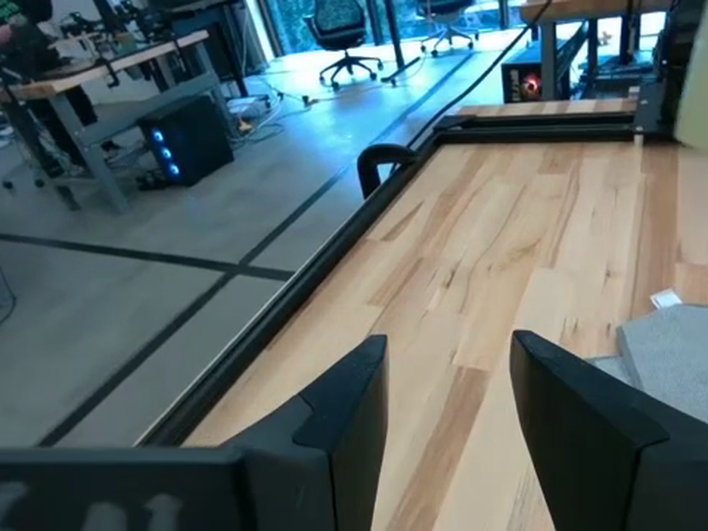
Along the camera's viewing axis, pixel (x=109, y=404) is 5.9 feet out.
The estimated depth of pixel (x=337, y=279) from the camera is 1.8 feet.
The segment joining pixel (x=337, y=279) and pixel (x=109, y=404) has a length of 5.1 feet.
